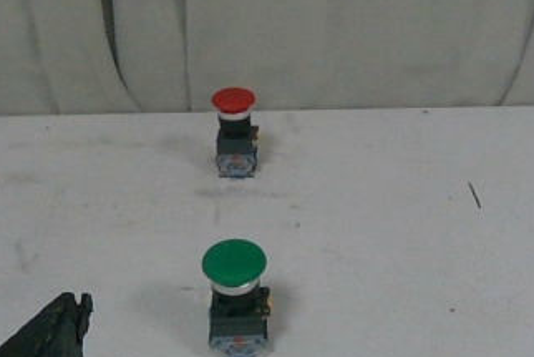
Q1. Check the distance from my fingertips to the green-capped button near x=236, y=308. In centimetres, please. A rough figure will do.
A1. 31

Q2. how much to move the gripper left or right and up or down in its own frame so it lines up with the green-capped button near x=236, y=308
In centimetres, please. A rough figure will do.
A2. left by 3; down by 21

